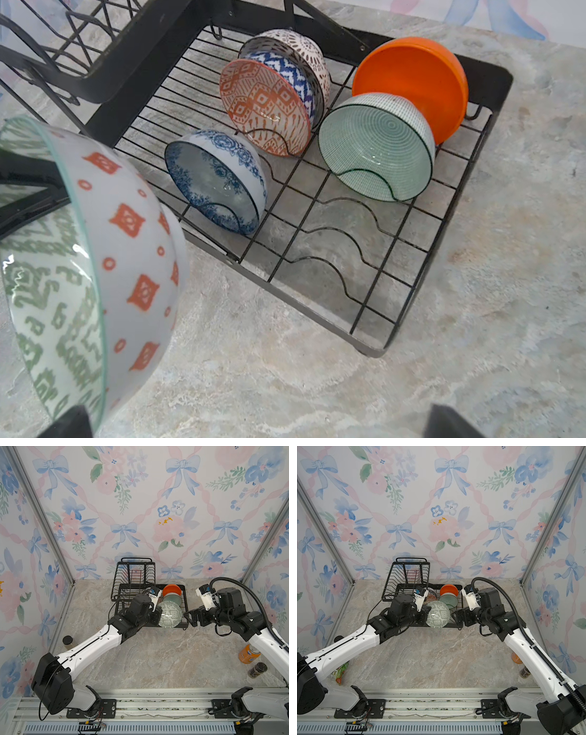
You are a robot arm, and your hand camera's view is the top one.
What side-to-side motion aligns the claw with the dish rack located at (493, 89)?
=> Right: 23.0cm.
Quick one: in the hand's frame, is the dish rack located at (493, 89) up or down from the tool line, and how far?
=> Up: 4.3cm.
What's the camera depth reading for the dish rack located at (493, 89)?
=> 34.3cm.
